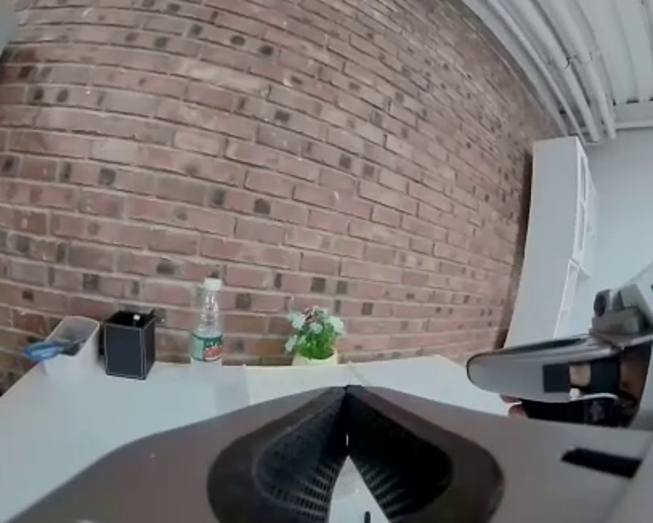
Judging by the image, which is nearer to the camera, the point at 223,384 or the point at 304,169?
the point at 223,384

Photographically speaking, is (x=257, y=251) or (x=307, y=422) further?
(x=257, y=251)

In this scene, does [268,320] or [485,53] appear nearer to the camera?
[268,320]

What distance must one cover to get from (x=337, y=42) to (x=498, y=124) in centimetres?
91.5

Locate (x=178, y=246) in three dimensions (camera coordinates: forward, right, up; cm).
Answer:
(50.8, -33.5, 3.5)

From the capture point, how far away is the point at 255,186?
564mm

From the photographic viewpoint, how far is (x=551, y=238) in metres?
0.942

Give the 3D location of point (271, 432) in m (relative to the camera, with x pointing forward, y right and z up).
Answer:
(0.066, -0.017, -0.053)

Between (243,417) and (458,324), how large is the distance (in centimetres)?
109.7

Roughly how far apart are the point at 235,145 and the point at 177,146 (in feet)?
0.437

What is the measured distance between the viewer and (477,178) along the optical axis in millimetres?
916

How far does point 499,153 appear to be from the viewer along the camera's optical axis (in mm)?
984

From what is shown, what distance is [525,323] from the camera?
39.69 inches

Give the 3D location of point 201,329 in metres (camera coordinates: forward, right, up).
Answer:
(0.450, -0.251, -0.136)

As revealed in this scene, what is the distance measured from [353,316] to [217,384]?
0.420m

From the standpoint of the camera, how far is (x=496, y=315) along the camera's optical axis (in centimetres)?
111.7

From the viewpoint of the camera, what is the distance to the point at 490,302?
3.496 feet

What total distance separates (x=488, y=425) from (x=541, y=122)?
7.093 feet

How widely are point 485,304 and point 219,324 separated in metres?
1.156

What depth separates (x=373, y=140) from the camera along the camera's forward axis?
0.681 meters

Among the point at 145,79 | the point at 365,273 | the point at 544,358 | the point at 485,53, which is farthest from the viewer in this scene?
the point at 485,53

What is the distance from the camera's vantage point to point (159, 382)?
0.425 meters

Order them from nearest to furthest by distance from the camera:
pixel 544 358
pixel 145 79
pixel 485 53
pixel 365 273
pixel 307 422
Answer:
pixel 307 422 → pixel 544 358 → pixel 145 79 → pixel 365 273 → pixel 485 53
